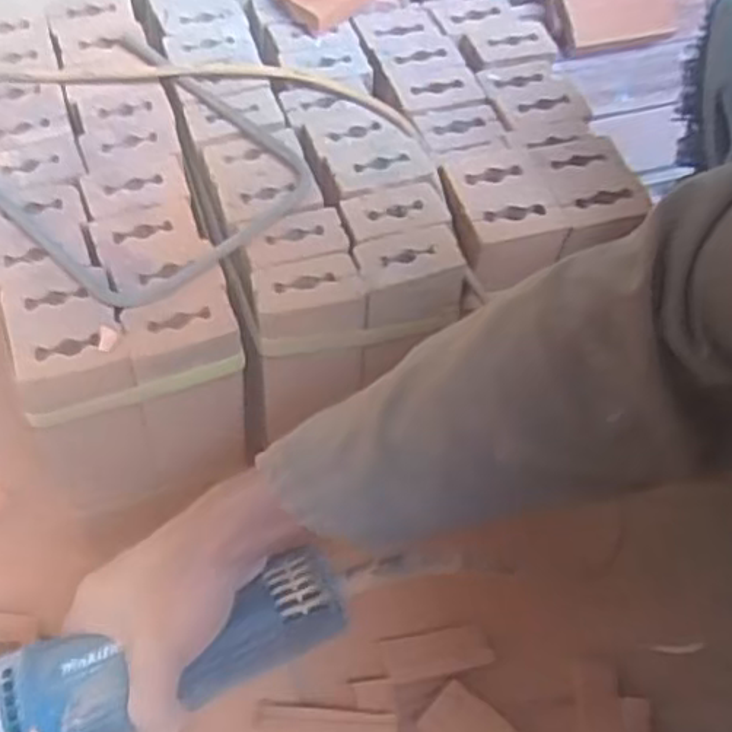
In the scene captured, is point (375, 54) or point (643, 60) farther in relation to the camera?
point (643, 60)

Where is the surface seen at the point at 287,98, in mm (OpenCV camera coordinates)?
(-57, -188, 606)

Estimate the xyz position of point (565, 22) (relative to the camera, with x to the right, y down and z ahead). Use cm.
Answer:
(19.3, -33.9, 87.4)

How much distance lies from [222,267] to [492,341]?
0.186m

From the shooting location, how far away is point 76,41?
624 mm

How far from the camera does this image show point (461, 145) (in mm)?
603

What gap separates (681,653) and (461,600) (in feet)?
0.539

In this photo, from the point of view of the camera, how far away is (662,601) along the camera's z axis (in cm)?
64.9

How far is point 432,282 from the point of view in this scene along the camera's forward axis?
20.51 inches

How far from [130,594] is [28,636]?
0.653 feet

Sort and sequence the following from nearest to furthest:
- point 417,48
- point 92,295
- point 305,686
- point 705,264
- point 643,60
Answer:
point 705,264, point 92,295, point 305,686, point 417,48, point 643,60

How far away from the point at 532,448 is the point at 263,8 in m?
0.438

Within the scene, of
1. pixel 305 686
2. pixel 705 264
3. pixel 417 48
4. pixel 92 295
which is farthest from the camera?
pixel 417 48

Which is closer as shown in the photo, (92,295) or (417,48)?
(92,295)

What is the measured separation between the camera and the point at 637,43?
0.884 m

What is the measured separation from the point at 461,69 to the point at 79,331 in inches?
13.73

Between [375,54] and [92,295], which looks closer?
[92,295]

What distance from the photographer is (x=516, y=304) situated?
16.16 inches

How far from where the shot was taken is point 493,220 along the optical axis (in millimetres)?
555

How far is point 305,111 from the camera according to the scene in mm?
600

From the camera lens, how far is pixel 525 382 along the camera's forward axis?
40.2 cm

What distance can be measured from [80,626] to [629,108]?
728 millimetres

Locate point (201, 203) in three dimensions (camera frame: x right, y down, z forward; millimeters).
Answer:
(-106, -103, 541)
